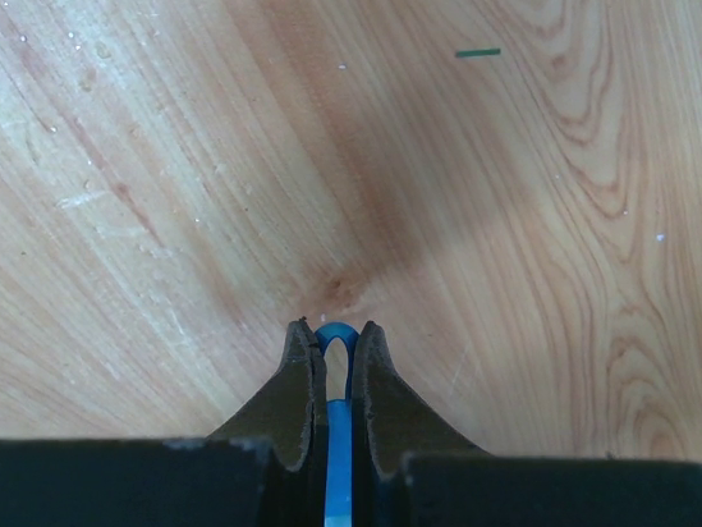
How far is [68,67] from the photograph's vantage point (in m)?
0.135

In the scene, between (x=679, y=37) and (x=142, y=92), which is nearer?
(x=142, y=92)

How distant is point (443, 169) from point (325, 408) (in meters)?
0.098

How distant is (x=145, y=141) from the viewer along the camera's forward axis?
145mm

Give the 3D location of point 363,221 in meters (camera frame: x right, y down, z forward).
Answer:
(0.004, -0.012, 0.166)

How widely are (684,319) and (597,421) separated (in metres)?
0.051

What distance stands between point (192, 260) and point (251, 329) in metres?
0.029

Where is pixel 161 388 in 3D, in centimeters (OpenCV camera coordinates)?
(-6.0, 3.9, 17.2)

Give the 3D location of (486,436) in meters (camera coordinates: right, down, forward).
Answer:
(0.051, 0.065, 0.208)

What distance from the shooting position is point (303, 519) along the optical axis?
4.8 cm

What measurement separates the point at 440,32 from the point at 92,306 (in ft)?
0.409

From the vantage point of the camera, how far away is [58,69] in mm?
135

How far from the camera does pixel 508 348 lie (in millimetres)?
195

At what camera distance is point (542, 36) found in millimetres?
157

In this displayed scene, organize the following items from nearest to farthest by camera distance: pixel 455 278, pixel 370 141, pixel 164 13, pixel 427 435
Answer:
pixel 427 435
pixel 164 13
pixel 370 141
pixel 455 278

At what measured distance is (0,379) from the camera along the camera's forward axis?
16.0 cm

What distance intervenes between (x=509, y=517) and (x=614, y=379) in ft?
0.670

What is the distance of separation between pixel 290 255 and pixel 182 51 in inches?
2.45

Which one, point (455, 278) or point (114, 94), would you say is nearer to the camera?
point (114, 94)

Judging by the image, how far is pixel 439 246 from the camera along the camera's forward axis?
0.573 ft

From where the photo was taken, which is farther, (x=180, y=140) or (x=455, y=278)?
(x=455, y=278)

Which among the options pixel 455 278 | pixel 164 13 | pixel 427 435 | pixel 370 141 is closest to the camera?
pixel 427 435

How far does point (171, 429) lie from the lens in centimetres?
17.9
